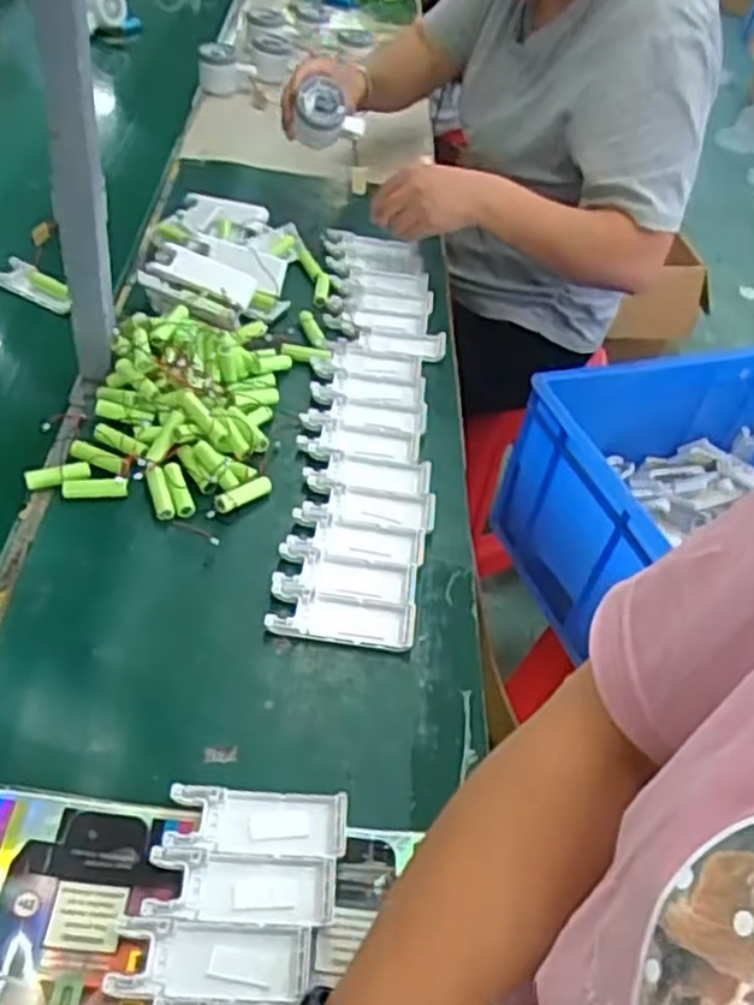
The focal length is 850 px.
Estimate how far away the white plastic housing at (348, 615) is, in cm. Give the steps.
Opposite edges: (268, 612), (414, 633)
True size ≈ 10.8 cm
Size in pixels = √((414 − 268)² + (633 − 612)²) = 148 px
Distance = focal length × true size / size in pixels = 850 × 10.8 / 148 = 62.0 cm
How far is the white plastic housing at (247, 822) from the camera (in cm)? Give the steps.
Opposite edges: (170, 798), (347, 809)
True size ≈ 10.6 cm
Size in pixels = √((347 − 170)² + (809 − 798)²) = 177 px
Distance = focal length × true size / size in pixels = 850 × 10.6 / 177 = 50.9 cm
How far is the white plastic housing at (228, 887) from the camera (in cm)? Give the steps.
Opposite edges: (143, 909), (330, 917)
True size ≈ 10.6 cm
Size in pixels = √((330 − 143)² + (917 − 909)²) = 187 px
Distance = focal length × true size / size in pixels = 850 × 10.6 / 187 = 48.2 cm
